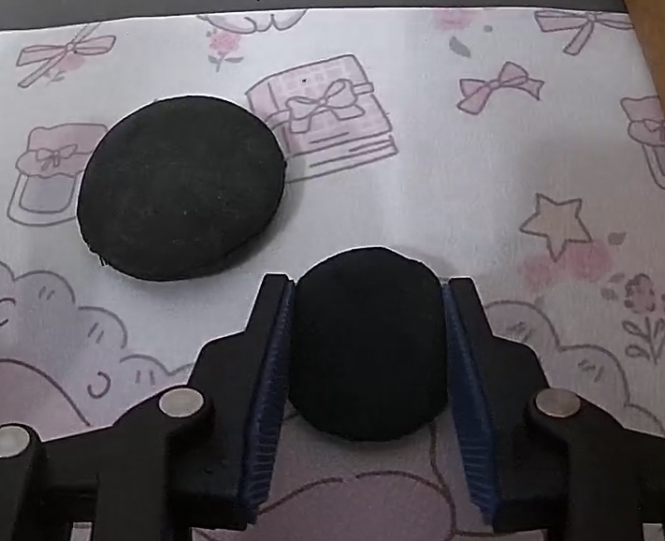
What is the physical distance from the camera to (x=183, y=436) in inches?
3.12

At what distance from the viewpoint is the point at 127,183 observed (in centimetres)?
13.7

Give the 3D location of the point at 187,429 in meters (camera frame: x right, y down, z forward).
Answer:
(-0.021, 0.023, 0.080)

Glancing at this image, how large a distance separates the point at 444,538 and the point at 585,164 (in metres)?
0.104

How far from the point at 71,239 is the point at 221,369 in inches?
3.01

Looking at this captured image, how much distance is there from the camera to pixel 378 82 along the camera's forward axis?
16.4 cm

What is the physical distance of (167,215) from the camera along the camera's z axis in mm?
133

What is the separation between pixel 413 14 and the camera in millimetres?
177

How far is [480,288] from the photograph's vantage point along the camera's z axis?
13.5 cm

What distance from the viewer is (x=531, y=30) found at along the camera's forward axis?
17.1 centimetres

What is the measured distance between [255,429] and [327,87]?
112mm

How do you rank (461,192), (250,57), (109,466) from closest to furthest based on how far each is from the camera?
(109,466) < (461,192) < (250,57)

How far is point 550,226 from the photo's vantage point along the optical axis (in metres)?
0.140

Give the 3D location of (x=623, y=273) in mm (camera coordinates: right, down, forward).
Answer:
(73, 3, 132)

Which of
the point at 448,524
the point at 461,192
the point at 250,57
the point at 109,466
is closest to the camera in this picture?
the point at 109,466

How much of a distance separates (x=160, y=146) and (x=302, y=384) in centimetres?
7.0

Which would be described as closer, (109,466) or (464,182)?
(109,466)

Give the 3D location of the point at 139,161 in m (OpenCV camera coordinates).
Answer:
(-0.049, -0.026, 0.139)

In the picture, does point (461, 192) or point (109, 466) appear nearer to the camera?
point (109, 466)

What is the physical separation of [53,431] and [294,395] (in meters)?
0.060

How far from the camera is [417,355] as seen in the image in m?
0.116

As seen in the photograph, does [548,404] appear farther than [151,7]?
No

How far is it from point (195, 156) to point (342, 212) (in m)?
0.040
